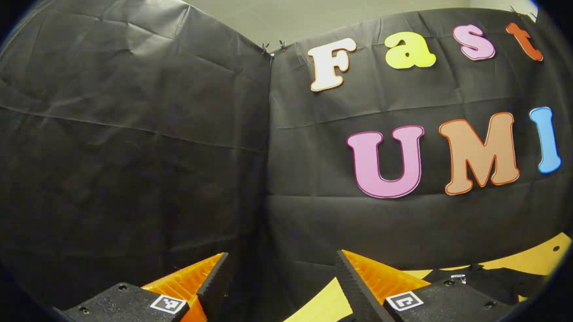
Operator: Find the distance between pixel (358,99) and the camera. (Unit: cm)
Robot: Depth: 83.1cm.
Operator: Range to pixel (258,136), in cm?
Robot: Pixel (258,136) sits about 98.1cm away.
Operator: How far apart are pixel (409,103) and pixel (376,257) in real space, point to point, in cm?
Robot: About 70.0cm apart.
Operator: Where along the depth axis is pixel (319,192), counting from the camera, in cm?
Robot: I'd estimate 88.1cm.
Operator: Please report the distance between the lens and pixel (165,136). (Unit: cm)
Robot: I'd estimate 53.1cm.
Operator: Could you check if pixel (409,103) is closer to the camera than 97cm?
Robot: Yep.
